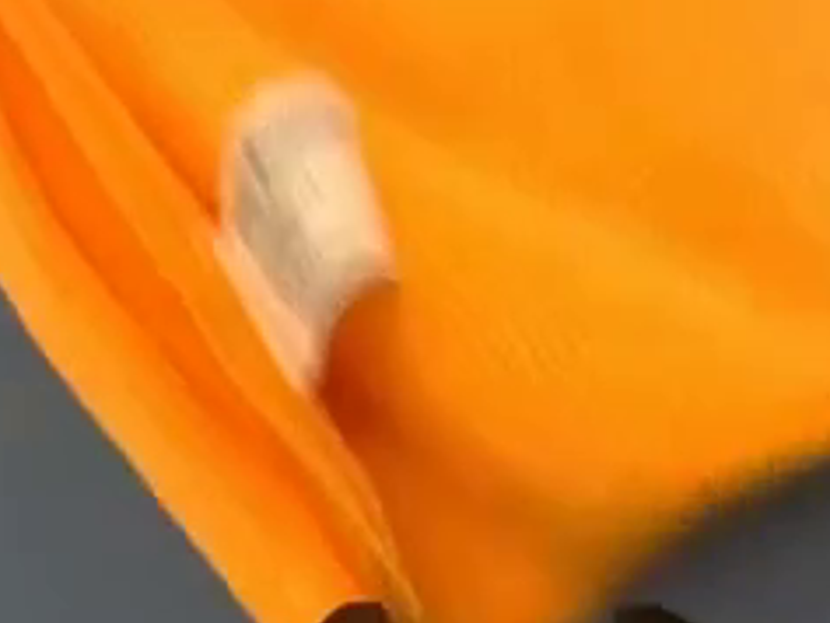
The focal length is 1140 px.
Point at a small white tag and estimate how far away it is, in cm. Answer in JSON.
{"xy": [306, 204], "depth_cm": 12.2}
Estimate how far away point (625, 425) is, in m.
0.117
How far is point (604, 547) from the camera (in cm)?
11.9
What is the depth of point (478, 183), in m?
0.127
